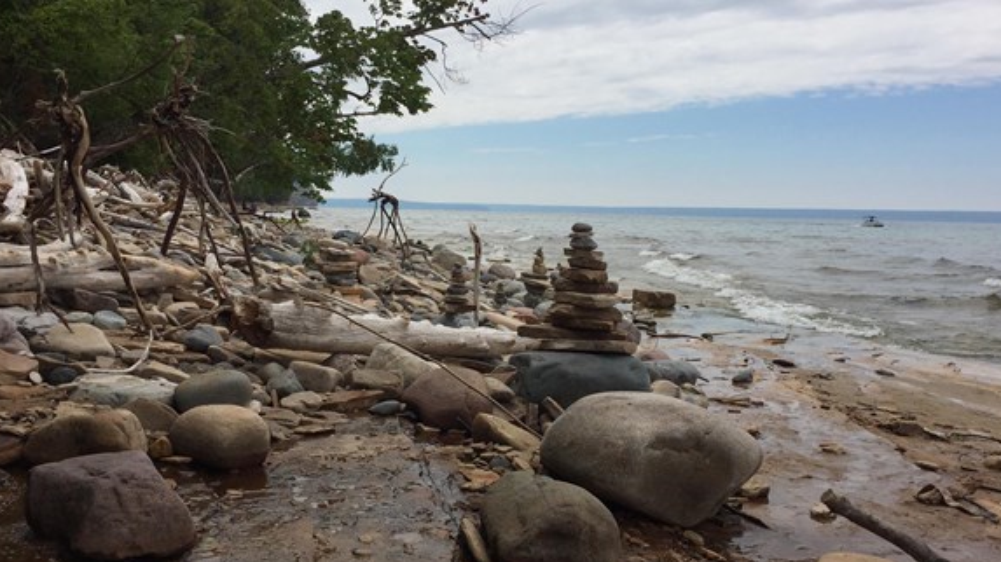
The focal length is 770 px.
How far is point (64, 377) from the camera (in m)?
5.52
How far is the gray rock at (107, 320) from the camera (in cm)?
711.1
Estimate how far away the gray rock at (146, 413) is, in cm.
493.0
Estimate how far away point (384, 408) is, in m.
6.26
